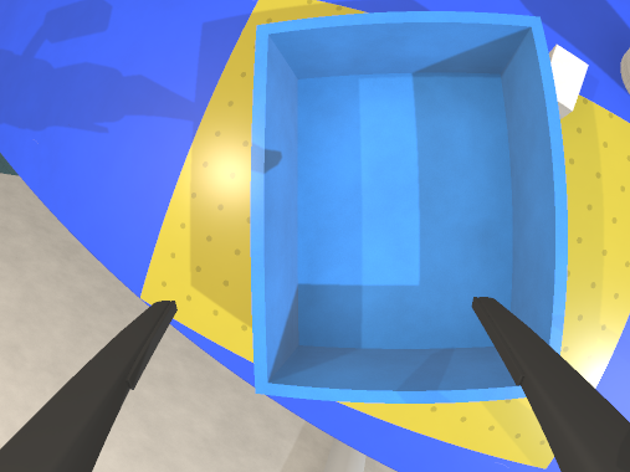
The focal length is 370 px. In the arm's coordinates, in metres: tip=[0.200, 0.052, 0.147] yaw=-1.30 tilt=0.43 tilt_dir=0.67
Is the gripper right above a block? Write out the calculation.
Block: pixel (567, 78)
Where the gripper would land: (360, 264)
Error right in the image ≈ 0.156 m
Error up in the image ≈ 0.127 m
Image right, in the arm's axes = (cos(yaw), sin(yaw)) = (cos(-1.30), sin(-1.30)) = (0.267, -0.964)
Image up, in the arm's axes = (-sin(yaw), cos(yaw)) = (0.964, 0.267)
Move = error right × image right + error up × image up = 0.156 × (0.267, -0.964) + 0.127 × (0.964, 0.267) = (0.164, -0.116) m
New position = tip + move = (0.200, 0.052) + (0.164, -0.116) = (0.364, -0.064) m
Distance to move = √(0.164² + (-0.116)²) = 0.201 m
Lined up (within 0.02 m)? 0.201 ≥ 0.02, so no
